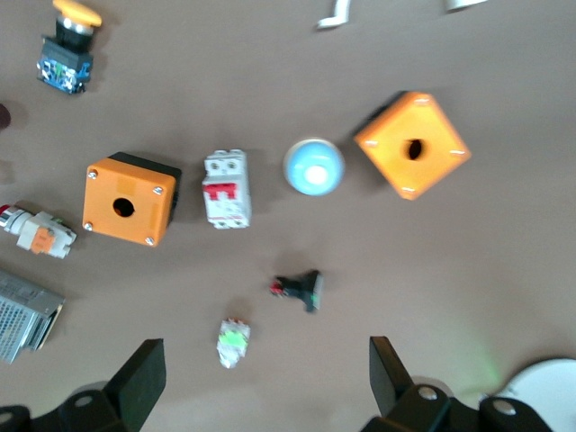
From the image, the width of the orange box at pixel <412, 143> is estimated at 8 centimeters.
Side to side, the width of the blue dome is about 6 centimeters.
